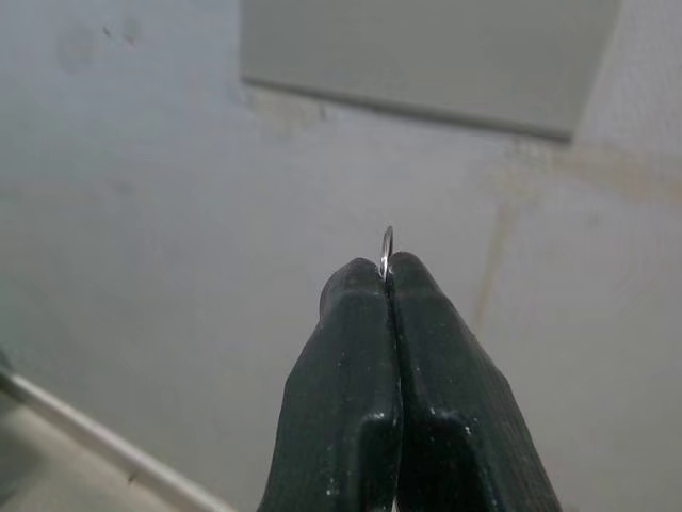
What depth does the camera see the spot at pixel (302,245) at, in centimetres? Depth: 46.4cm.
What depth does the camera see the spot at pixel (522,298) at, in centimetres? Depth: 37.7cm.
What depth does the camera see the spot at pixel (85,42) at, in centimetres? Depth: 50.3cm.
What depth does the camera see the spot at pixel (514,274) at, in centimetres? Depth: 37.2cm.
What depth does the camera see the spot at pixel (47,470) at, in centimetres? Depth: 92.1cm.
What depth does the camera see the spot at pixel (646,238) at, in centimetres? Depth: 31.6cm.
